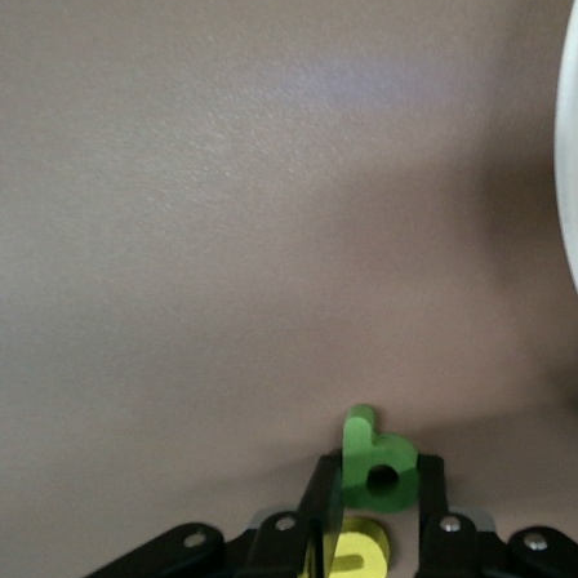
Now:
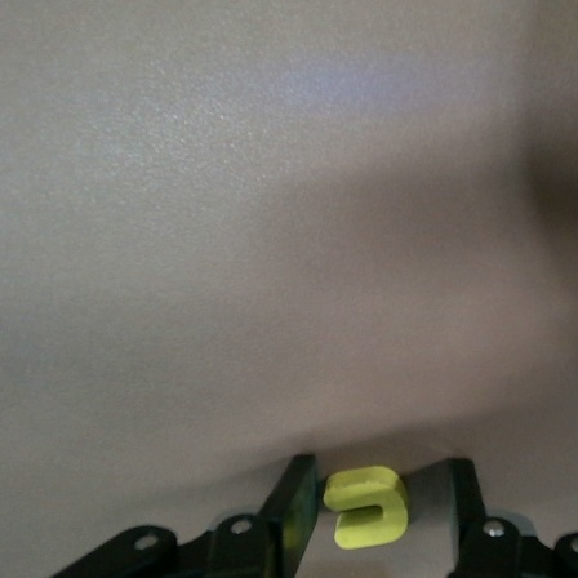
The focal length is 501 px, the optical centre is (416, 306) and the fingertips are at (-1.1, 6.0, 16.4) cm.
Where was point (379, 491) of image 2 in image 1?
[360, 542]
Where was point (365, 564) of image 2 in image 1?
out of view
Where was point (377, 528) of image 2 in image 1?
[359, 575]
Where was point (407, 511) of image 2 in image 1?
[386, 561]
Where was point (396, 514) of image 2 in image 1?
[376, 563]
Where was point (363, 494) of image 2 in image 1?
[346, 544]
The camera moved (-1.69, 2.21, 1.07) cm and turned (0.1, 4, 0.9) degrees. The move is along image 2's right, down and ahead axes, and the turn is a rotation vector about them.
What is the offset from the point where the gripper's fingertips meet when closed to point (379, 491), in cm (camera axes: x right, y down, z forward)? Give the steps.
In image 1: (360, 542)
Lens distortion: small
With the camera's turn undone = (360, 542) rotated by (-0.1, -4, -0.9) degrees = (328, 547)
Shift in y = 547 - 491 = 56 px
Pixels from centre = 547 - 306 = 241 px
Depth = (focal length · move down - pixels from centre · move ahead) / shift = (501 · 2.21 - 241 · 1.07) / 56 = (1107.21 - 257.87) / 56 = 849.34 / 56 = 15.2 cm
Right of the camera = (x - centre x) · depth / focal length = (379 - 416) · 15.2 / 501 = -1.1 cm
Down from the camera = (y - centre y) · depth / focal length = (491 - 306) · 15.2 / 501 = 5.6 cm
Offset = (right, down, depth) - fingertips = (-1.1, 5.6, 15.2) - (-1.1, 6.0, 16.4) = (0.0, -0.4, -1.2) cm
If I closed now, would that point be between the fingertips? yes
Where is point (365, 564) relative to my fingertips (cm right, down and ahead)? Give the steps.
In image 1: out of view, so can't triangulate
Depth ≈ 16.5 cm
Right of the camera = (x - centre x) · depth / focal length = (365 - 416) · 16.5 / 501 = -1.7 cm
Down from the camera = (y - centre y) · depth / focal length = (564 - 306) · 16.5 / 501 = 8.5 cm
Offset = (right, down, depth) - fingertips = (-1.7, 8.5, 16.5) - (-1.1, 6.0, 16.4) = (-0.6, 2.5, 0.1) cm
If I closed now, would that point be between the fingertips? no
